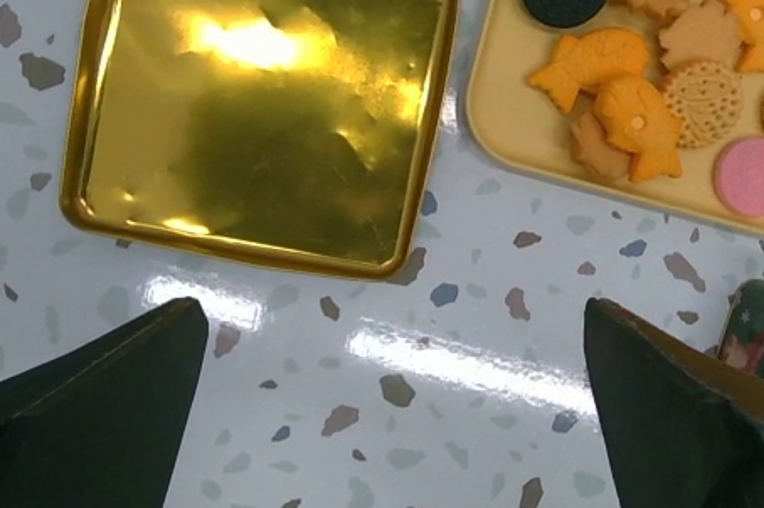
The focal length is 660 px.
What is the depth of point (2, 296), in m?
0.327
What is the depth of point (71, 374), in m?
0.096
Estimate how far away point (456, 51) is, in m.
0.348
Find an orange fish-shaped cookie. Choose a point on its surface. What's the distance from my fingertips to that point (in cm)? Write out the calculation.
Where the fingertips would meet: at (391, 309), depth ≈ 14.8 cm
Orange fish-shaped cookie: at (610, 52), depth ≈ 33.7 cm
Forward = object depth - fingertip depth = 33.7 - 14.8 = 18.9 cm
Right of the fingertips ≈ 10.2 cm
Down from the fingertips ≈ -10.0 cm
Total distance = sqrt(forward^2 + right^2 + down^2) = sqrt(18.9^2 + 10.2^2 + (-10.0)^2) = 23.7 cm
